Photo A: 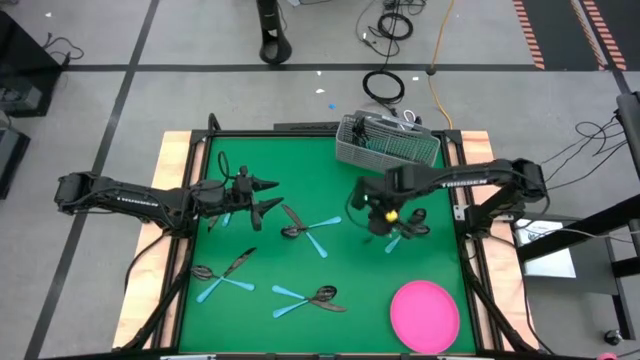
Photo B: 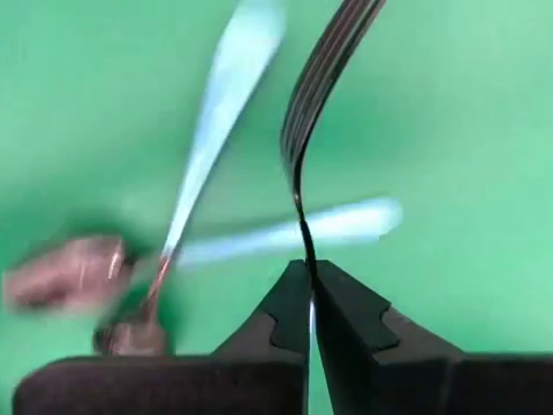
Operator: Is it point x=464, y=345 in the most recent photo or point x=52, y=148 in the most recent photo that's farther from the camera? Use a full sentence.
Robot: Of point x=464, y=345 in the most recent photo and point x=52, y=148 in the most recent photo, the more remote from the camera is point x=464, y=345 in the most recent photo.
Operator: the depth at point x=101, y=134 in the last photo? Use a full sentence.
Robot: Point x=101, y=134 in the last photo has a depth from the camera of 152 mm.
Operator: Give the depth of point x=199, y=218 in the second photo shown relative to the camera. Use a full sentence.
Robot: The camera is separated from point x=199, y=218 in the second photo shown by 166 mm.
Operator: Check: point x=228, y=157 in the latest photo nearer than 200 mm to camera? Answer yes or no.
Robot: Yes
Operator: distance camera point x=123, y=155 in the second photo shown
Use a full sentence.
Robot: In camera coordinates, point x=123, y=155 in the second photo shown has a depth of 156 mm.
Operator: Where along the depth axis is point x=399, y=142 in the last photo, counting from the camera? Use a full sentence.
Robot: The camera sees point x=399, y=142 in the last photo at a depth of 157 mm.
